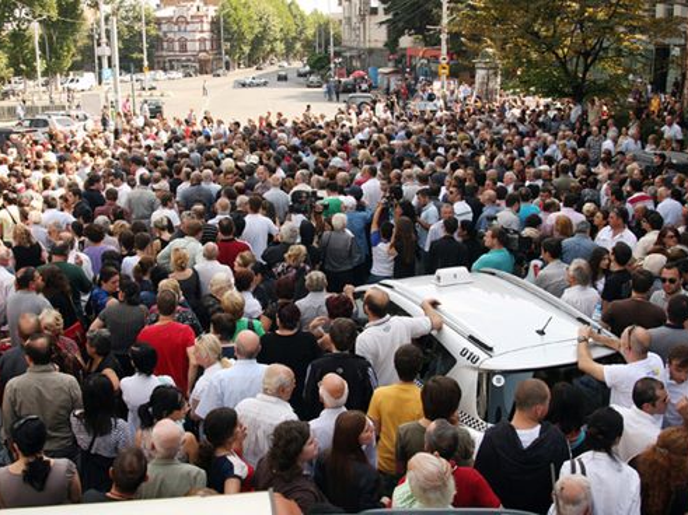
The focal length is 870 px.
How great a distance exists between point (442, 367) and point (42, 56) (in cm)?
7214

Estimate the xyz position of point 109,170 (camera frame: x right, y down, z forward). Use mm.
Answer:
(-4145, -1552, 15368)

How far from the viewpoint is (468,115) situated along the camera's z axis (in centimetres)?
2805

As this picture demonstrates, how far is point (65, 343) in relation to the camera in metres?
7.04

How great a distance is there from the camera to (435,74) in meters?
67.5

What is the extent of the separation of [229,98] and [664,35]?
158 feet

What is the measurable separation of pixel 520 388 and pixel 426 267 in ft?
18.8

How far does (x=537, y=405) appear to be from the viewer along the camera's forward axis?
16.8 feet

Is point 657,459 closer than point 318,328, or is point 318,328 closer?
point 657,459

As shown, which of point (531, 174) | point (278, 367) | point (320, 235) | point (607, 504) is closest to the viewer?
point (607, 504)

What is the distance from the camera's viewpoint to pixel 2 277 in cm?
888

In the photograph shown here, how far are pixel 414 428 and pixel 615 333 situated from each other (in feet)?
9.39

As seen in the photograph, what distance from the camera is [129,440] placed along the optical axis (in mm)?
5986

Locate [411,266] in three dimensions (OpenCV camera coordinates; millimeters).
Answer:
(819, 111, 10677)

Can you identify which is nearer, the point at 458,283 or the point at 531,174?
the point at 458,283

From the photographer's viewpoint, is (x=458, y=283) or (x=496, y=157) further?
(x=496, y=157)

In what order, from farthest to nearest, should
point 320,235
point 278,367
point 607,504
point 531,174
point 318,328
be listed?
1. point 531,174
2. point 320,235
3. point 318,328
4. point 278,367
5. point 607,504

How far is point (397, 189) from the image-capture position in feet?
40.9

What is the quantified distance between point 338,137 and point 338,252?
10210mm

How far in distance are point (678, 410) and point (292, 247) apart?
15.3 feet

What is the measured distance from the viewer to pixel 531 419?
5140 mm

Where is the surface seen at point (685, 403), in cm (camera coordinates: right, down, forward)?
(230, 98, 594)

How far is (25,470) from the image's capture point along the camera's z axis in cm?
495
